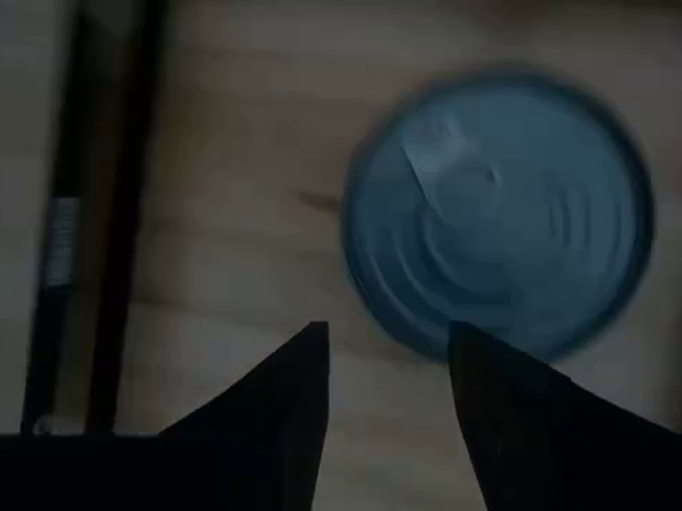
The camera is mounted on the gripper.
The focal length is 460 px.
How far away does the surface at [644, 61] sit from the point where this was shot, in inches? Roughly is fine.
Somewhere near 6 inches.
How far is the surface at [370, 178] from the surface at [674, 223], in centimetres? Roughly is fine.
The distance is about 11 centimetres.
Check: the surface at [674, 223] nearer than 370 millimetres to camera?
yep
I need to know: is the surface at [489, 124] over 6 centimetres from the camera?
yep
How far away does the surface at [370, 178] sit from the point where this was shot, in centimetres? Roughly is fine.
13 centimetres, roughly.
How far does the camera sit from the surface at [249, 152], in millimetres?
I'd estimate 172 millimetres.
